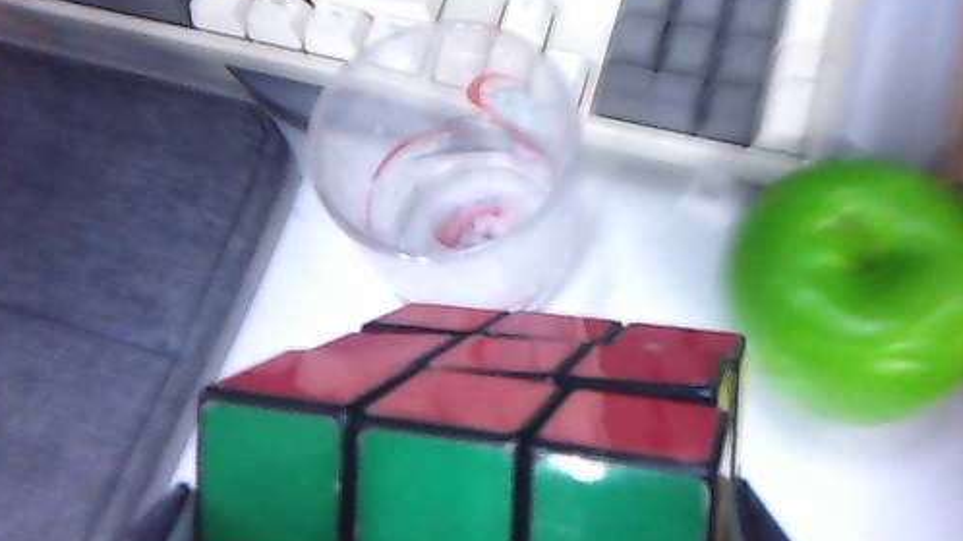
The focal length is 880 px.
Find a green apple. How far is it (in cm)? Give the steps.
Location: (871, 281)
Edge pixels: (774, 378), (957, 195)
Apparent size = sqrt((957 - 774)^2 + (378 - 195)^2) = 259 px
Real size: about 7.9 cm
Depth = focal length * real size / apparent size = 880 * 7.9 / 259 = 26.8 cm
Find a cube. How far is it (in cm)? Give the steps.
Location: (437, 439)
Edge pixels: (359, 468), (516, 500)
Apparent size = sqrt((516 - 359)^2 + (500 - 468)^2) = 160 px
Real size: about 1.8 cm
Depth = focal length * real size / apparent size = 880 * 1.8 / 160 = 9.9 cm
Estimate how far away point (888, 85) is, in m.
0.35
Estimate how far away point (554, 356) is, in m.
0.12
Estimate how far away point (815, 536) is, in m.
0.29
